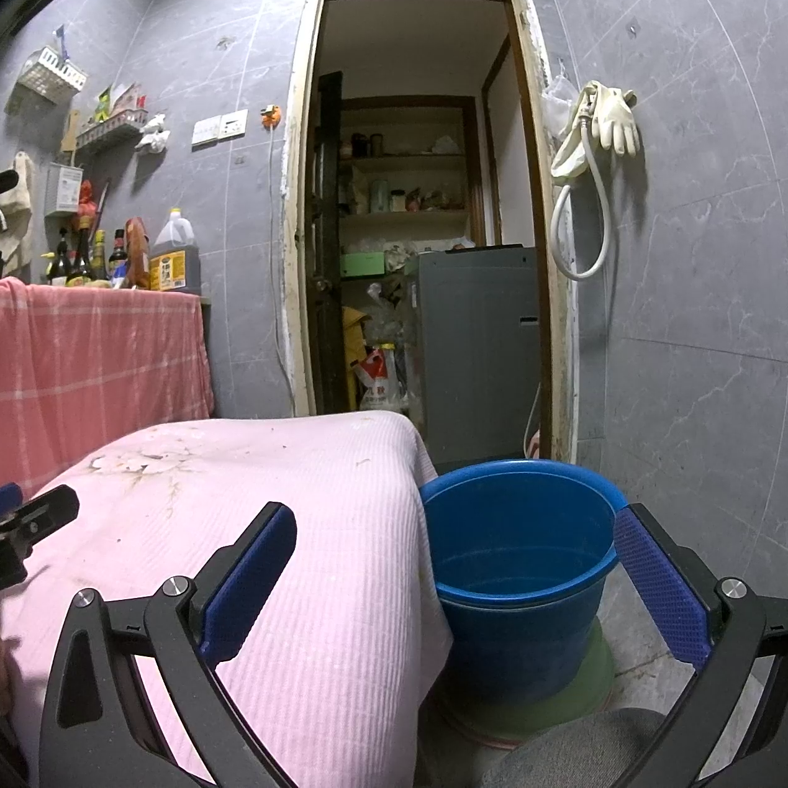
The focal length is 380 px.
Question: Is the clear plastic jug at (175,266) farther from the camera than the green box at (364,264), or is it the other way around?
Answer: the green box

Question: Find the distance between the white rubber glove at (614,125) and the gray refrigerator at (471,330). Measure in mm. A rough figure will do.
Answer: roughly 839 mm

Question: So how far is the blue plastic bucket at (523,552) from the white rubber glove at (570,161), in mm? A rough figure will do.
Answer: roughly 873 mm

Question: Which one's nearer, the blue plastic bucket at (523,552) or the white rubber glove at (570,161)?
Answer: the blue plastic bucket

